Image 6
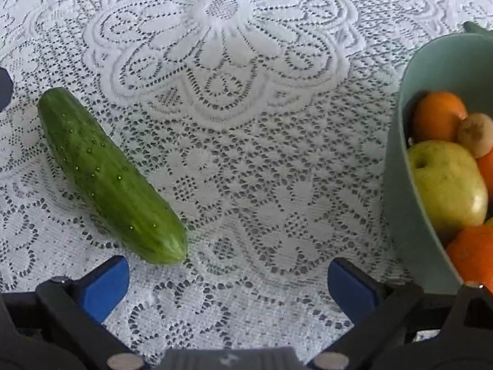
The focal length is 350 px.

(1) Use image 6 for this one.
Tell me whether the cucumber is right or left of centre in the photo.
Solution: Left.
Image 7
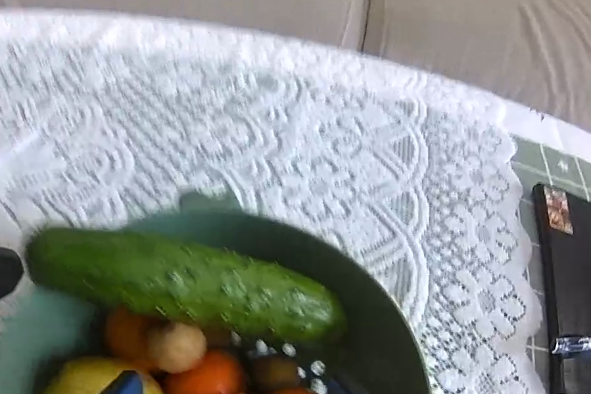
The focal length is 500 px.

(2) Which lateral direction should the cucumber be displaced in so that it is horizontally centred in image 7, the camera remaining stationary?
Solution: Right.
